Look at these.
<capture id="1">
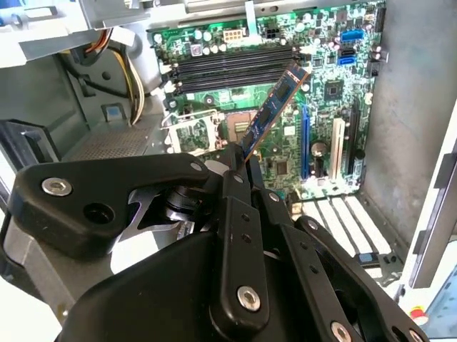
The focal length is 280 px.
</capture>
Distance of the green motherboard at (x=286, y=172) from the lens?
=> 0.387 meters or so.
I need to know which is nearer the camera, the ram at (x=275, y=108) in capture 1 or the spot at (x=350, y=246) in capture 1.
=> That would be the ram at (x=275, y=108) in capture 1.
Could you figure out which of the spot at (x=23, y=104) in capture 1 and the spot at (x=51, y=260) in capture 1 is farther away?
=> I'd go with the spot at (x=23, y=104) in capture 1.
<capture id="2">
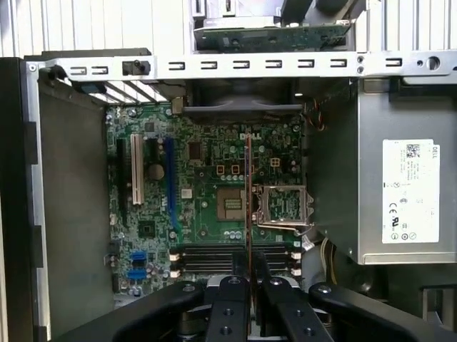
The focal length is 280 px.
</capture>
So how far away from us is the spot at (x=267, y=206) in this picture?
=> The spot at (x=267, y=206) sits about 0.346 meters away.
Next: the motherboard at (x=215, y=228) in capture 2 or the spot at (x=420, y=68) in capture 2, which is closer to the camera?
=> Going with the spot at (x=420, y=68) in capture 2.
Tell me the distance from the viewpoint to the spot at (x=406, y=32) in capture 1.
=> Close to 0.266 meters.
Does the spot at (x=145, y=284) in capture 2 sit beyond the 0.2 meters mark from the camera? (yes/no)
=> Yes.
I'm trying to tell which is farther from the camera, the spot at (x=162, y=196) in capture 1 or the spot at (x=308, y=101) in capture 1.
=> The spot at (x=308, y=101) in capture 1 is the farther one.
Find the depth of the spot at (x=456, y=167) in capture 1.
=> About 0.207 meters from the camera.
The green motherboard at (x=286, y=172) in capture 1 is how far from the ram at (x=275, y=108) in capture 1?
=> Around 0.252 meters.
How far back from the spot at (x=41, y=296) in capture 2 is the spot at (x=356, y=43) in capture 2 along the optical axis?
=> Looks like 0.141 meters.
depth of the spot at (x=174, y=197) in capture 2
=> About 0.355 meters.
